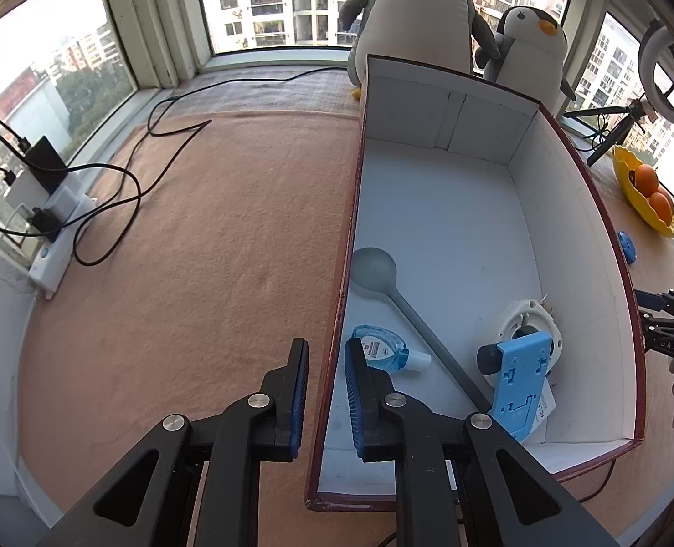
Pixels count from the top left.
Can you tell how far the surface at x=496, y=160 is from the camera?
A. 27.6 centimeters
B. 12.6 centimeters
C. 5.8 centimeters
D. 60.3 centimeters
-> A
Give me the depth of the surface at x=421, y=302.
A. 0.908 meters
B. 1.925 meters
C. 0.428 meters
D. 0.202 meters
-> D
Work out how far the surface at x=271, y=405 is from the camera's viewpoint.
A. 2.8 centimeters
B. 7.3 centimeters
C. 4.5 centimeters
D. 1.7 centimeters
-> B
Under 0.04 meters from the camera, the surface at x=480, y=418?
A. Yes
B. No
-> B
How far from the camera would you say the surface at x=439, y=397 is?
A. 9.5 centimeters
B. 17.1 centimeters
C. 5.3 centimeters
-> B
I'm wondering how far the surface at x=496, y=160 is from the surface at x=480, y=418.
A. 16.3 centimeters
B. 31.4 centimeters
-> B
